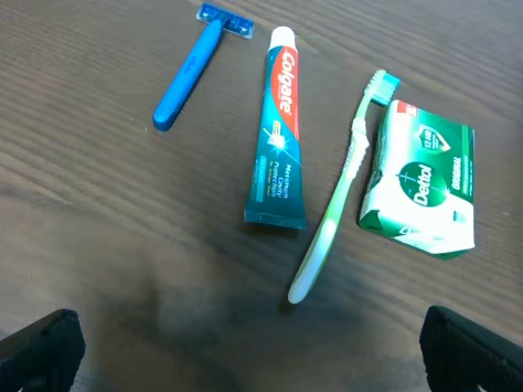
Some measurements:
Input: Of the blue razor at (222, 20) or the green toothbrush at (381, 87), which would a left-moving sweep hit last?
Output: The blue razor
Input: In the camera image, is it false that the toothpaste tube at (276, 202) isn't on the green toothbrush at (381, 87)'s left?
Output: Yes
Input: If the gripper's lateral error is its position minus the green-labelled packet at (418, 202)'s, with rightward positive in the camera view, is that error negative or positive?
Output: Negative
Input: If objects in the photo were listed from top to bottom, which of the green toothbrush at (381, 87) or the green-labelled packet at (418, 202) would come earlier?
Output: The green toothbrush
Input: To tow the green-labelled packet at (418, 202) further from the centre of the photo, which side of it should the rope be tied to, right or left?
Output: Right
